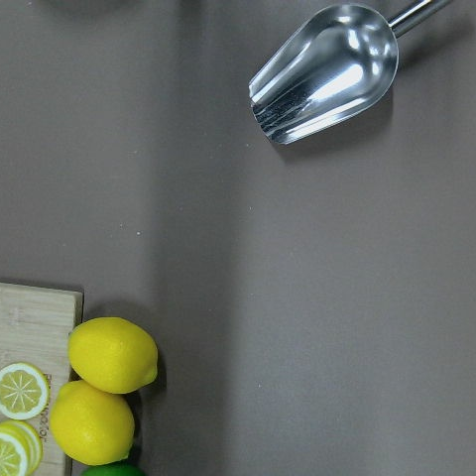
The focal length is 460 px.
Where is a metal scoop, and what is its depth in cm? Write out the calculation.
Location: (335, 66)
Opposite edges: (310, 20), (384, 93)
Size in pixels = √((384 − 310)² + (93 − 20)²) = 104 px
Real size ≈ 9.5 cm
Depth = focal length × real size / size in pixels = 460 × 9.5 / 104 = 42.0 cm
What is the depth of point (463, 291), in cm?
45.0
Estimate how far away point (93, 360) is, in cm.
42.3
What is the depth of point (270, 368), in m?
0.47
